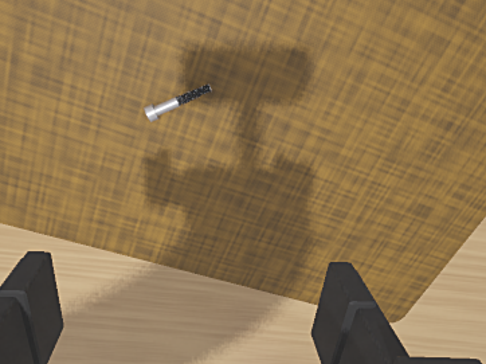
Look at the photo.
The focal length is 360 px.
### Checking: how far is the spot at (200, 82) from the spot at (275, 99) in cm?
6.1 centimetres

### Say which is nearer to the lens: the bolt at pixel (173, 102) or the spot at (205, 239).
the bolt at pixel (173, 102)

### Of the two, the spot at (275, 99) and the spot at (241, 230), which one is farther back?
the spot at (241, 230)

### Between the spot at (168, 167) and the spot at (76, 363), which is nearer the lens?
the spot at (168, 167)

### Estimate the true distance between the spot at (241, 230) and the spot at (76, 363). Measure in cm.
24.8 centimetres

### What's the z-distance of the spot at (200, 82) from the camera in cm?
27.4 centimetres

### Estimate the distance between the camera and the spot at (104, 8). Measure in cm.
24.3 centimetres

